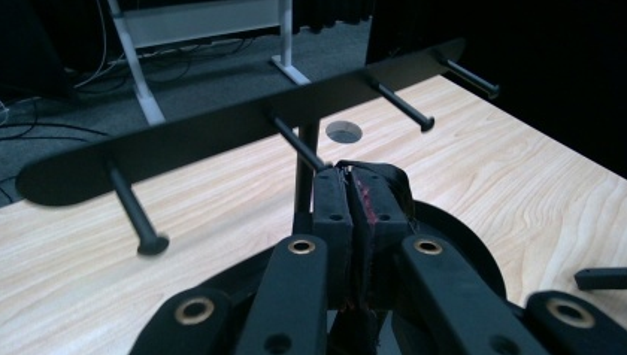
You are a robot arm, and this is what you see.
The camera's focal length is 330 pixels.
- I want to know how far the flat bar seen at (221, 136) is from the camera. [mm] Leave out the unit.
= 136
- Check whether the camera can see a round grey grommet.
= yes
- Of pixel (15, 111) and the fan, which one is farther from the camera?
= not in frame
